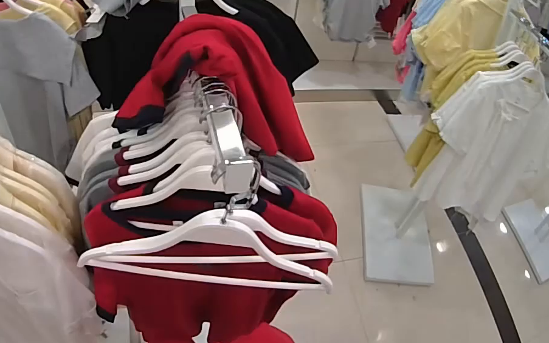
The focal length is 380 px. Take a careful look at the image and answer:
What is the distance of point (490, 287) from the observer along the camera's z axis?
5.810ft

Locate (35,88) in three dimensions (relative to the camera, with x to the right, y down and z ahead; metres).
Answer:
(-0.549, -0.191, 0.733)

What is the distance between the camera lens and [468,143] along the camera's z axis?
45.32 inches

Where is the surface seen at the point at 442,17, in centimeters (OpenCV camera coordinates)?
(66.0, -53.4, 122.4)

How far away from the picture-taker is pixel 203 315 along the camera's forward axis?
2.798 feet

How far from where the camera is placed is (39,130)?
0.817 m

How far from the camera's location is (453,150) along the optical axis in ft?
3.986

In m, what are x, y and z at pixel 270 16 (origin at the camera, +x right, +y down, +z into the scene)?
(0.001, -0.312, 0.728)

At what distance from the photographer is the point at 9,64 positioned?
68.8cm

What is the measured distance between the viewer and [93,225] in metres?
0.537

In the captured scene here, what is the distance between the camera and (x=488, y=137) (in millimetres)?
1123

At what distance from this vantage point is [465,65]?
1146 millimetres
